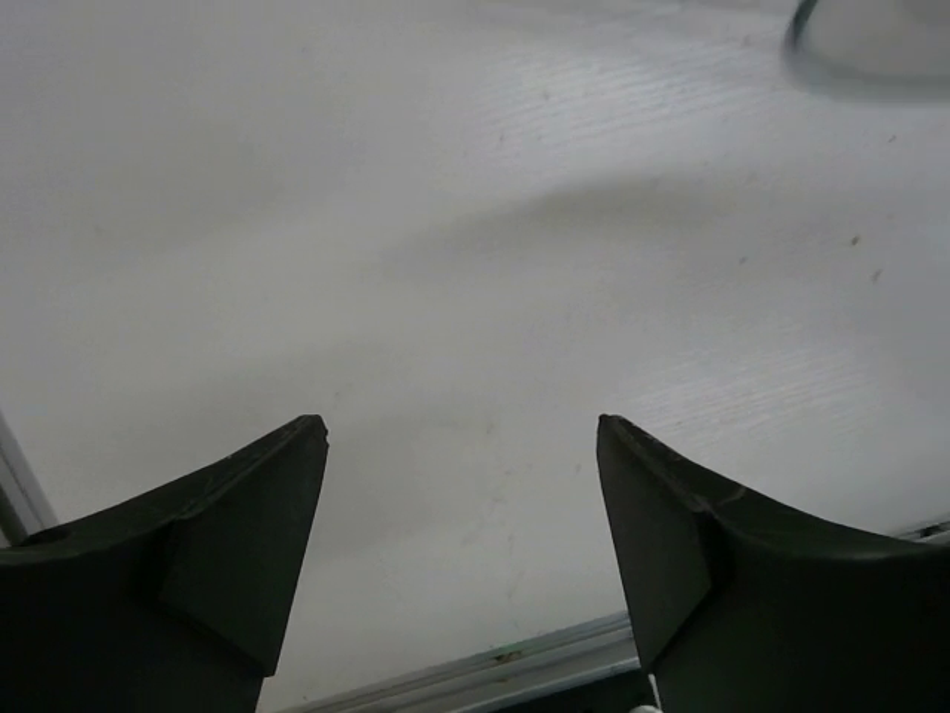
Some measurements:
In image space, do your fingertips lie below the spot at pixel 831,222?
yes
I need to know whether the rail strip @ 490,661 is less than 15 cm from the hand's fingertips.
no
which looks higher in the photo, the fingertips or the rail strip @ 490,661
the fingertips
